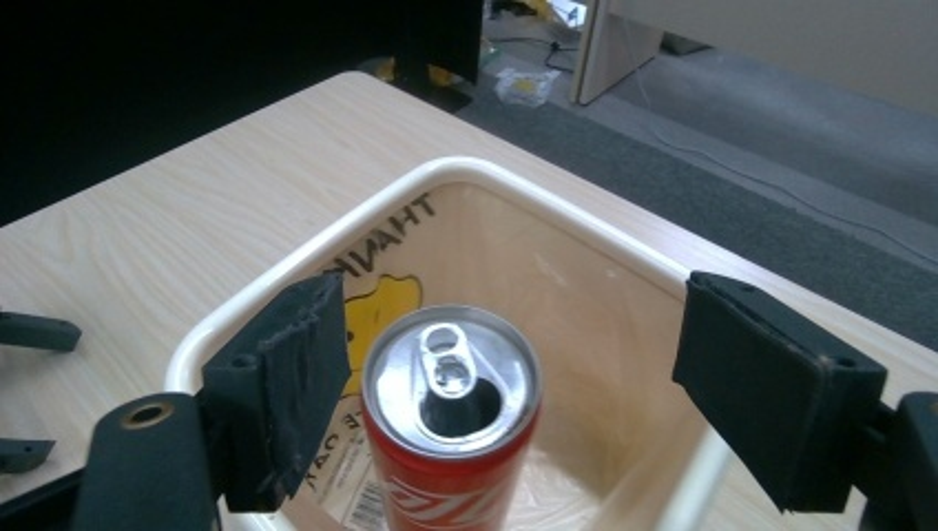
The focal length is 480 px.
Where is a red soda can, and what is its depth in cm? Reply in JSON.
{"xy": [450, 377], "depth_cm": 14.6}
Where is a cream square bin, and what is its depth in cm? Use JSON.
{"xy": [463, 237], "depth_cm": 24.7}
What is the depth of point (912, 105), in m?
1.196
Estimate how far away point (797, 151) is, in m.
1.634
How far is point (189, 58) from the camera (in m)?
0.916
